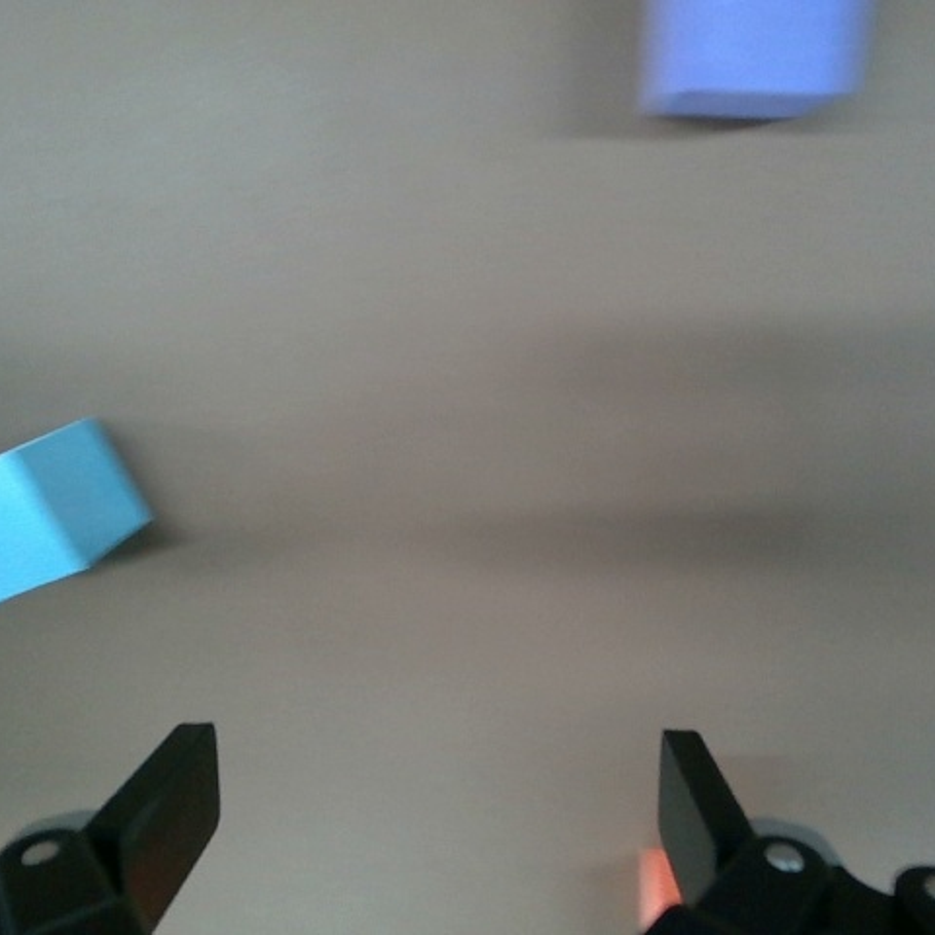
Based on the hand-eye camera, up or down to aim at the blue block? Should be up.
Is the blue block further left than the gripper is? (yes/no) yes
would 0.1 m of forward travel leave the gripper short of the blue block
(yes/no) yes
